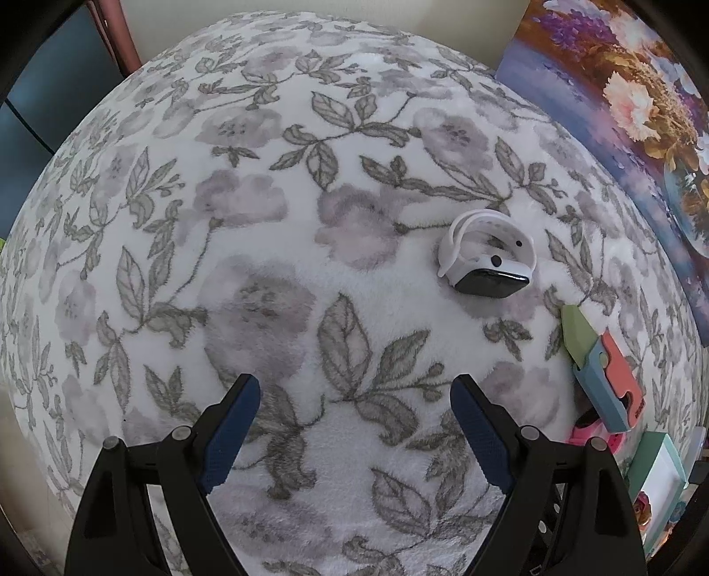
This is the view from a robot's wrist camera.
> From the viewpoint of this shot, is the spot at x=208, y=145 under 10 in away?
yes
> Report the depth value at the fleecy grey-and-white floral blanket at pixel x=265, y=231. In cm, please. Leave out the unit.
14.7
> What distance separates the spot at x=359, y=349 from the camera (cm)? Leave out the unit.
13.6
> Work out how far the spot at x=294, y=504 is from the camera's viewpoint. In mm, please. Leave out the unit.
116
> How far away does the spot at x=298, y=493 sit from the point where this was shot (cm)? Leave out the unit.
11.8
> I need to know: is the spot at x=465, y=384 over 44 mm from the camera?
yes
